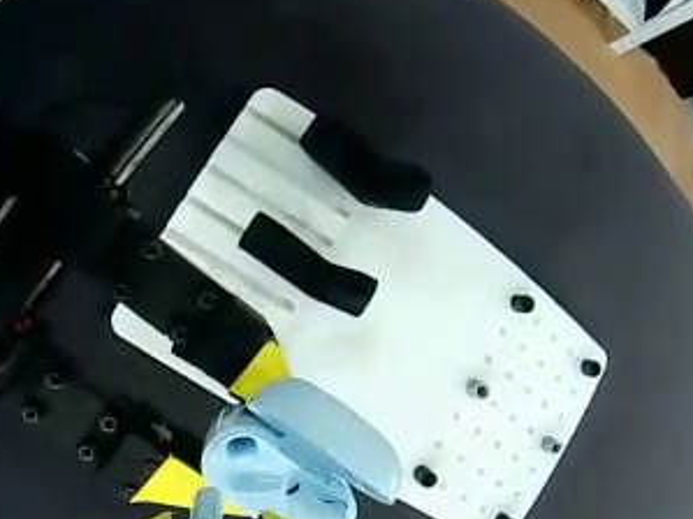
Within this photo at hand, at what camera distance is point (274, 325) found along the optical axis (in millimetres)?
251

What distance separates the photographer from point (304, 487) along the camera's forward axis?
125mm

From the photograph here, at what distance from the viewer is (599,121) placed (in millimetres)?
345

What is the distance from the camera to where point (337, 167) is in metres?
0.244

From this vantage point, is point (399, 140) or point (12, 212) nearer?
point (12, 212)

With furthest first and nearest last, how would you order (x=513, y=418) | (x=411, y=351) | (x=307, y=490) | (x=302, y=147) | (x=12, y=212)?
(x=513, y=418) > (x=411, y=351) > (x=302, y=147) > (x=307, y=490) > (x=12, y=212)

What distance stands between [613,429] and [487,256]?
7.27 inches

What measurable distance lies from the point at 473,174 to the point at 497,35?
11.7cm

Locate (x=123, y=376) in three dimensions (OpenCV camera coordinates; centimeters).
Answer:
(-11.5, 6.0, 23.1)

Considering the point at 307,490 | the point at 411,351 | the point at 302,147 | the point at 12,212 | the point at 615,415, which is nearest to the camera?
the point at 12,212

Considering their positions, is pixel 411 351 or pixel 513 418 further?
pixel 513 418

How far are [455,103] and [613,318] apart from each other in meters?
0.192

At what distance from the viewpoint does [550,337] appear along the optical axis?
1.002 ft

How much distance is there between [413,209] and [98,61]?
0.630 feet

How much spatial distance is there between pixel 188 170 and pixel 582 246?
0.877ft

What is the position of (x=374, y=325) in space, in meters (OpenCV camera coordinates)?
(0.015, 0.036, 0.268)

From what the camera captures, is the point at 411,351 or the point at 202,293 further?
the point at 411,351

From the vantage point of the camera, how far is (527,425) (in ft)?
0.976

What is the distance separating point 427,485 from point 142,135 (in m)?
0.239

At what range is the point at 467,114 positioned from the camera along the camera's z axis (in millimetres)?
305

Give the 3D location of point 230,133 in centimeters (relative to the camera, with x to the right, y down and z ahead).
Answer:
(-5.8, -6.8, 25.0)

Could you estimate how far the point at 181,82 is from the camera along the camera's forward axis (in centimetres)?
25.4

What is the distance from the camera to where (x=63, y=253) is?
11.0 cm
